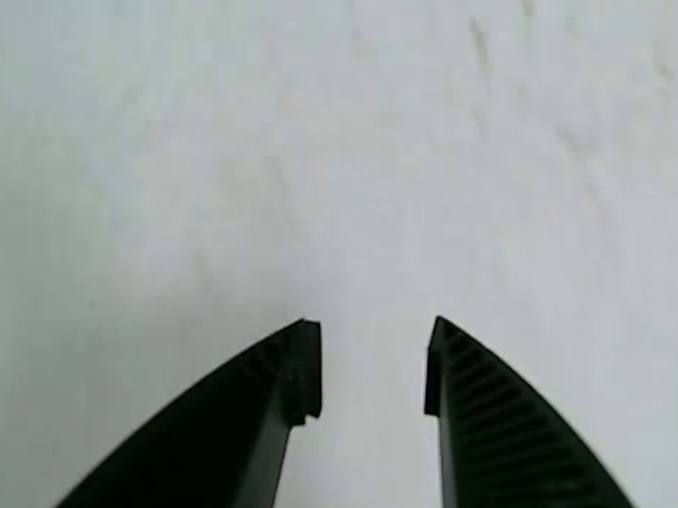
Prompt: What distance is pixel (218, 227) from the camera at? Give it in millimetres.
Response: 205 millimetres

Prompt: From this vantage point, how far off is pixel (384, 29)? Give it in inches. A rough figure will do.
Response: 9 inches

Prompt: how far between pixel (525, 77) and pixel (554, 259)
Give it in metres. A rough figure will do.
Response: 0.06 metres

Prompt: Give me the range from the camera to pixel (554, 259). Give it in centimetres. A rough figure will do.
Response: 19 centimetres

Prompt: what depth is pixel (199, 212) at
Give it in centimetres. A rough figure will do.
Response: 21 centimetres

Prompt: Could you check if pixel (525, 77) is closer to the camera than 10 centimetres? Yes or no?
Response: no

